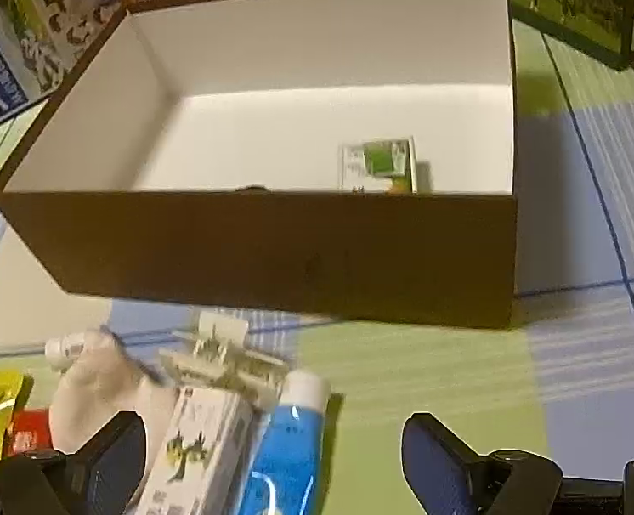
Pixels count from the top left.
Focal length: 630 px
In the actual world, the point at (593, 299) is how far from the point at (339, 300)? Answer in a sentence.
A straight line from the point at (593, 299) to the point at (339, 300) would be 6.5 inches long.

So how far is the point at (285, 80) from the point at (344, 273)? Answer in a sentence.
distance from the point at (285, 80) to the point at (344, 273) is roughly 10.6 inches

Depth to the point at (309, 96), please. Answer in a sentence.
From where the picture was taken, the point at (309, 96) is about 22.5 inches away.

